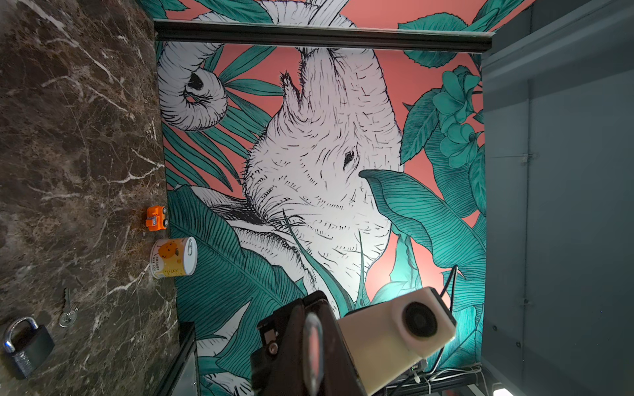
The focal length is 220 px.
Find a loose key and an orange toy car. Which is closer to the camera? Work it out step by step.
Loose key: at (67, 309), depth ≈ 26.1 cm
Orange toy car: at (156, 218), depth ≈ 42.7 cm
Compare the depths: 26.1 < 42.7
Answer: loose key
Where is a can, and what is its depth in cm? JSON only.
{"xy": [175, 256], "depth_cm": 44.0}
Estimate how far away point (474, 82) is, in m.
0.712
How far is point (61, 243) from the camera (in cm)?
26.0
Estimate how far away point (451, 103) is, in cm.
70.2
